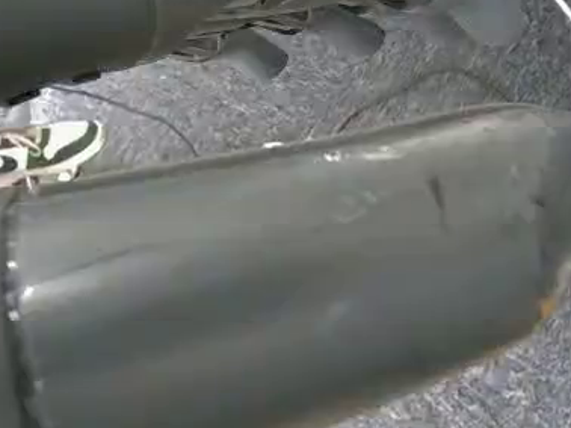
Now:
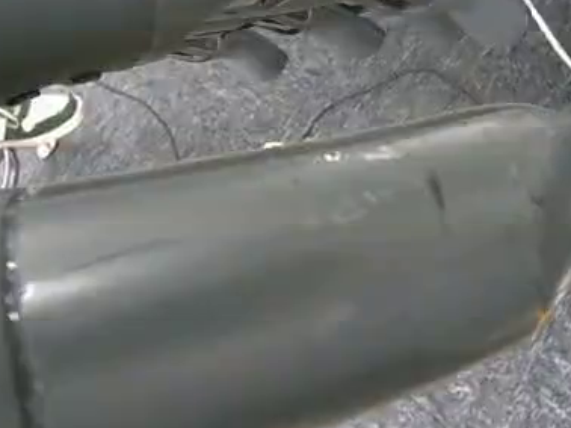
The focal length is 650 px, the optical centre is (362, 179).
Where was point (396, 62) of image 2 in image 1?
[419, 64]
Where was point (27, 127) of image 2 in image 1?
[49, 155]
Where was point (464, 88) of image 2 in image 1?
[493, 85]
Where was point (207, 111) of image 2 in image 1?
[229, 126]
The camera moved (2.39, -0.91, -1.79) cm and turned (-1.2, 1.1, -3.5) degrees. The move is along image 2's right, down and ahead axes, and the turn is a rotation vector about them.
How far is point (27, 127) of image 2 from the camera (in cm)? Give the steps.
In image 1: (49, 155)
Lens distortion: small
Corrected for the turn = (49, 155) rotated by (1.2, -1.1, 3.5) degrees = (36, 121)
Shift in x = 36 - 27 = 9 px, too small to triangulate
Estimated depth ~ 114.5 cm
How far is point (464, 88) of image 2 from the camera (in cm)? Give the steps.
In image 1: (493, 85)
Lens distortion: small
Corrected for the turn = (493, 85) rotated by (1.2, -1.1, 3.5) degrees = (486, 79)
Shift in x = 486 - 464 = 22 px
Pixels from centre = 486 - 362 = 124 px
Depth = (focal length * move right - pixels from centre * move ahead) / shift = (650 * 2.39 - 124 * (-1.79)) / 22 = (1553.5 - (-221.96)) / 22 = 1775.46 / 22 = 80.7 cm
